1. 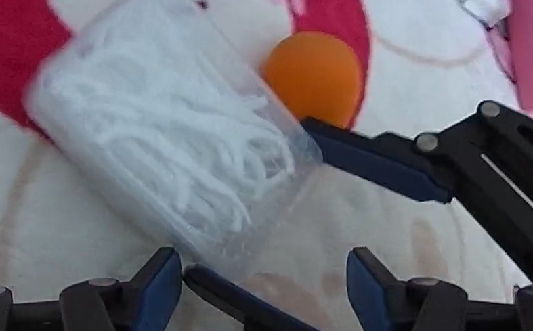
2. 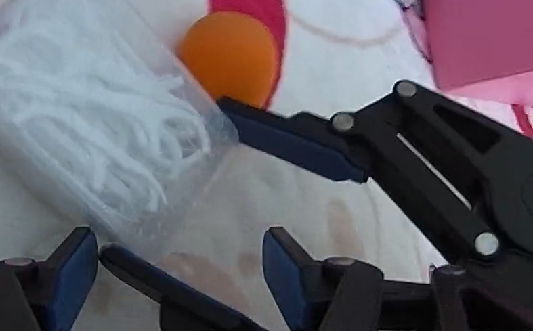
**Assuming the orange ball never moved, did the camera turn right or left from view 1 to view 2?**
right

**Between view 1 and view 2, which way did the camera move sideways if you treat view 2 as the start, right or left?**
left

